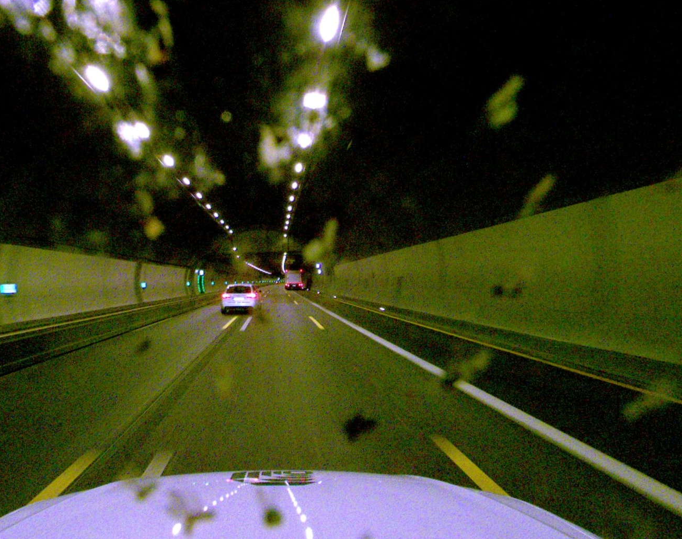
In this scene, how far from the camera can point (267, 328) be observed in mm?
16063

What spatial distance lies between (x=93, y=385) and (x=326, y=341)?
649cm

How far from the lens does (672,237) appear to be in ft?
31.1

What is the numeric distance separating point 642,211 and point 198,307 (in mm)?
24023

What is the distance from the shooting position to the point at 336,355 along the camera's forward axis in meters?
10.4

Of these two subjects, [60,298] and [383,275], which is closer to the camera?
[60,298]

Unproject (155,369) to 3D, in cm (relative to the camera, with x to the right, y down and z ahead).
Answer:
(-326, 173, 843)

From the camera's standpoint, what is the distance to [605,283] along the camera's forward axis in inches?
441

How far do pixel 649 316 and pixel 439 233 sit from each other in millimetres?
10992

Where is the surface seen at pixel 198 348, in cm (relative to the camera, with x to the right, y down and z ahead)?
(-330, 179, 1123)

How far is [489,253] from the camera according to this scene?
16.6 metres

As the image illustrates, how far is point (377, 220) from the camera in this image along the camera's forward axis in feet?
92.7

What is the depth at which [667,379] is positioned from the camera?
7794mm

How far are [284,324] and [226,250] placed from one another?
158ft

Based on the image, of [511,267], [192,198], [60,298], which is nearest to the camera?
[511,267]

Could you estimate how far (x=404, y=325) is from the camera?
56.1 feet

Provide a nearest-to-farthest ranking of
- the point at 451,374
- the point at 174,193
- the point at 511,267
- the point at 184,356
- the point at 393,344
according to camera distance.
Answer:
the point at 451,374 → the point at 184,356 → the point at 393,344 → the point at 511,267 → the point at 174,193

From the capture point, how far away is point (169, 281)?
46.7 m

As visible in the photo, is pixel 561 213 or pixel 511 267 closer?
pixel 561 213

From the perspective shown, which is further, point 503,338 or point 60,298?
point 60,298

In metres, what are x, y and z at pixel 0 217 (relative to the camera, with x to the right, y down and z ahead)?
(-11.85, -1.80, 16.07)

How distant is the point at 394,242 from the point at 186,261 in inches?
1265

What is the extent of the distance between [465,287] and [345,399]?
41.5ft
